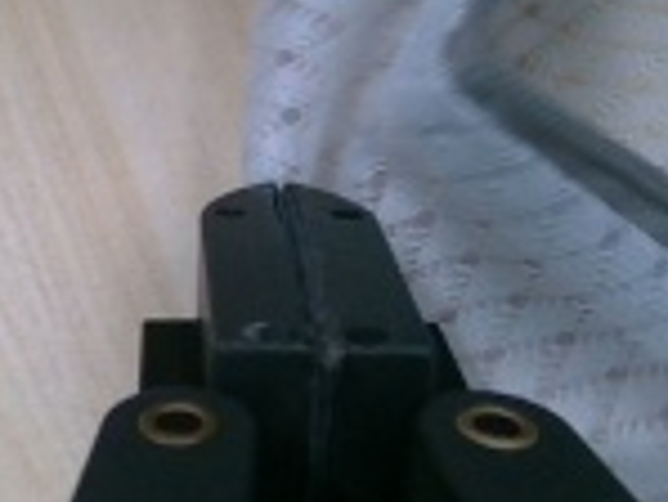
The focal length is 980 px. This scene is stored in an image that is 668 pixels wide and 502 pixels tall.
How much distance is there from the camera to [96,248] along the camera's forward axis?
0.116 metres

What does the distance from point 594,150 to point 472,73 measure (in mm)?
15

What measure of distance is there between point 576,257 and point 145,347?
0.043 meters

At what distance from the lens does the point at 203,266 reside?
84mm

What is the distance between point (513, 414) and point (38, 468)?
58mm

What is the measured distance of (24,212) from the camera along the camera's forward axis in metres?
0.116

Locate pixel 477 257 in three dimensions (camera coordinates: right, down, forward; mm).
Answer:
(14, 1, 100)

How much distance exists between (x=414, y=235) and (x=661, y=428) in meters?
0.029

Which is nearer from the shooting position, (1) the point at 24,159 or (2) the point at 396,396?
(2) the point at 396,396

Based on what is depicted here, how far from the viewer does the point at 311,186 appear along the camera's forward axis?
0.322 ft

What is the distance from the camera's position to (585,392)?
3.82 inches

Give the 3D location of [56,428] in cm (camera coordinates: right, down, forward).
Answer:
(-3.2, 2.0, 10.9)

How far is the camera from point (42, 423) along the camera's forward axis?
0.109 meters

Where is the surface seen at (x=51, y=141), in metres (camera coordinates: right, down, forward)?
(-0.036, -0.014, 0.120)

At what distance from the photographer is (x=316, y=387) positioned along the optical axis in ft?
0.246

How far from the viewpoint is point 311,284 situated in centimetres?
8.3

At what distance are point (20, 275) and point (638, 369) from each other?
0.068 metres

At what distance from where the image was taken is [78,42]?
125 millimetres

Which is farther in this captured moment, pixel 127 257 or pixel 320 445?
pixel 127 257

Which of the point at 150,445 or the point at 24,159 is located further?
the point at 24,159

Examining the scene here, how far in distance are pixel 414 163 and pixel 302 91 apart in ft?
0.048
